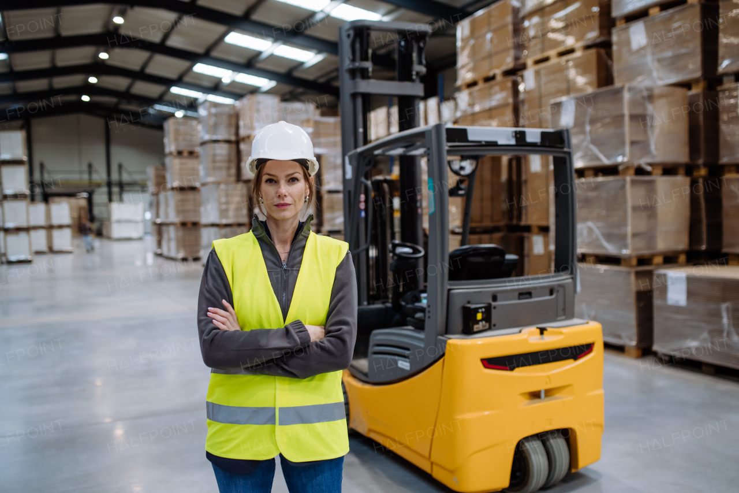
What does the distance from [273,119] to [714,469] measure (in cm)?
950

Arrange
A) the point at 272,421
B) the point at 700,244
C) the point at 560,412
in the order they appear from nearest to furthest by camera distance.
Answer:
the point at 272,421
the point at 560,412
the point at 700,244

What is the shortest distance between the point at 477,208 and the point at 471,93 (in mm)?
1544

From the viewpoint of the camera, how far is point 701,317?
443cm

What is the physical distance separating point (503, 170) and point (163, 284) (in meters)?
7.26

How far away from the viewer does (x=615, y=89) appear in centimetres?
480

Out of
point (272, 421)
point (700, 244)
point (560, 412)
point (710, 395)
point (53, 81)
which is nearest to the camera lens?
point (272, 421)

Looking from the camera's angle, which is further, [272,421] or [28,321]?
[28,321]

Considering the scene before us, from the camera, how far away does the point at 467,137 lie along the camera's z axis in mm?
2455

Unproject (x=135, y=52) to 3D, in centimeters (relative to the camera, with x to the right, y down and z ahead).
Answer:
(-783, -651, 1831)

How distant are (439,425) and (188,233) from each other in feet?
44.2

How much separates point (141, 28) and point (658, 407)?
53.7 ft

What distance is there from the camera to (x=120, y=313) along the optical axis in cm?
785

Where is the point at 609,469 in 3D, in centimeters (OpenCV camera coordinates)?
(129, 120, 295)

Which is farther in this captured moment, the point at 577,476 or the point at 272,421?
the point at 577,476

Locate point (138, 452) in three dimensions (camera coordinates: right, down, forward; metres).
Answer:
(-1.43, 1.27, 3.37)

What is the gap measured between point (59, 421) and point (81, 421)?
0.49ft

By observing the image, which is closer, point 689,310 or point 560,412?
point 560,412

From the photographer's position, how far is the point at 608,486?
2.76 metres

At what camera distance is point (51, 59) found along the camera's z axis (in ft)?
59.7

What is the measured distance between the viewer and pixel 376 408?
3006 millimetres

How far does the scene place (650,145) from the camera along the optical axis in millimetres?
4840

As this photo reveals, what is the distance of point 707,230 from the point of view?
16.7ft
